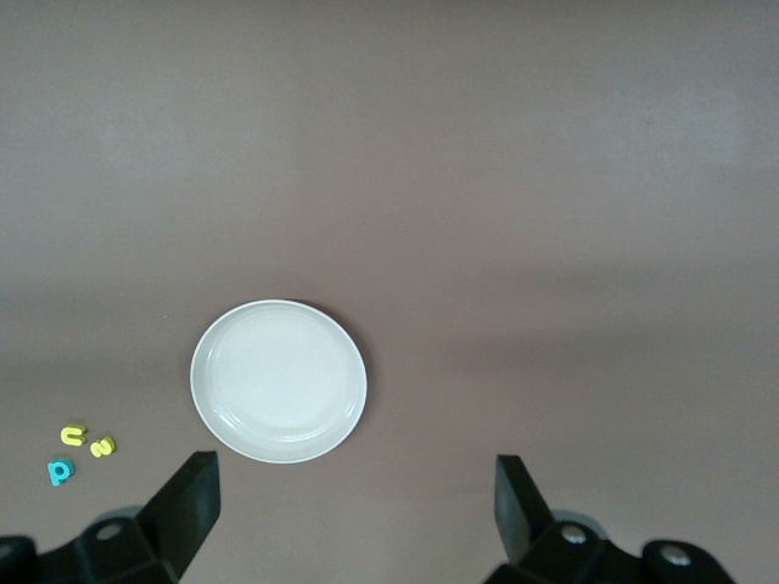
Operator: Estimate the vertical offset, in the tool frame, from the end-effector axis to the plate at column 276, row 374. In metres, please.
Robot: The up/down offset of the plate at column 276, row 374 from the tool axis, in gripper coordinates, is 0.079 m down.
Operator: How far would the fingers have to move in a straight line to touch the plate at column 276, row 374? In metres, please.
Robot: The gap between the jaw tips and the plate at column 276, row 374 is about 0.409 m.
